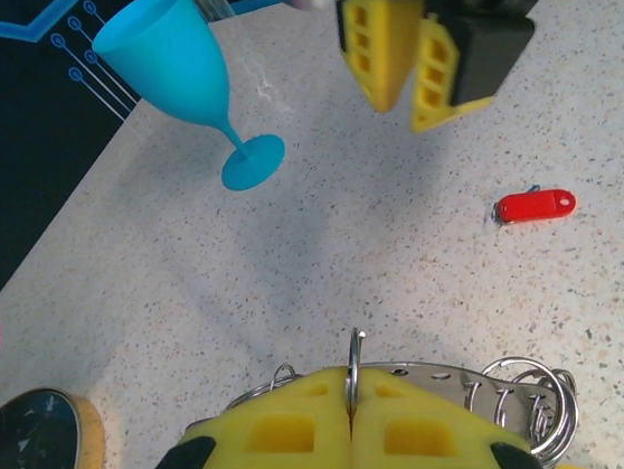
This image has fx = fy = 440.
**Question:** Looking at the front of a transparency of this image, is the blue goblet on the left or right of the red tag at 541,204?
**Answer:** Left

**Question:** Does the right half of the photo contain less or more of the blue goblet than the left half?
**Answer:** Less

